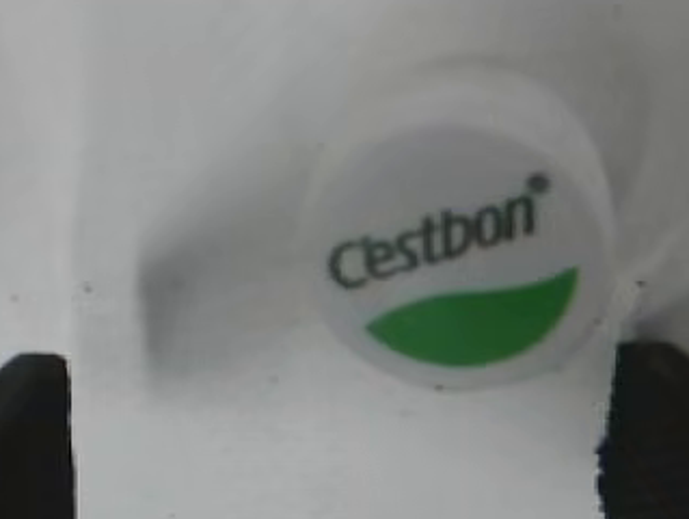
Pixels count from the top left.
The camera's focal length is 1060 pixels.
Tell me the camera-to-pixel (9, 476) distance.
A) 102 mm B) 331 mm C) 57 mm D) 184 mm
A
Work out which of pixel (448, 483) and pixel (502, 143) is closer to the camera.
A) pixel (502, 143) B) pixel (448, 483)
A
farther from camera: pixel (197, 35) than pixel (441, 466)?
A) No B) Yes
A
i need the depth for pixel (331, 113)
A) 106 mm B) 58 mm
A
